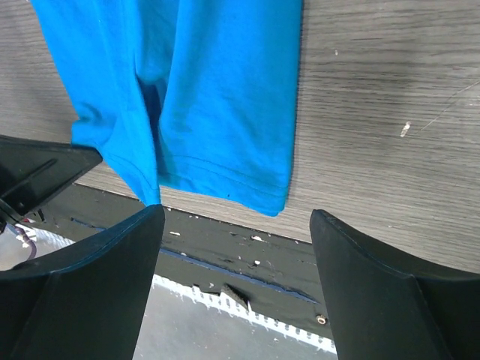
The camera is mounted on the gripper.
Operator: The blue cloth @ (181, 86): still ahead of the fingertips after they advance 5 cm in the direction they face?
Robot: Yes.
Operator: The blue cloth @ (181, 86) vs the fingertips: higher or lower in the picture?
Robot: Higher.
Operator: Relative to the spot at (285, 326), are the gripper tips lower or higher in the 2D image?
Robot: Higher.
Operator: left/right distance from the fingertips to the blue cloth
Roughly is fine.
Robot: 3 cm left.
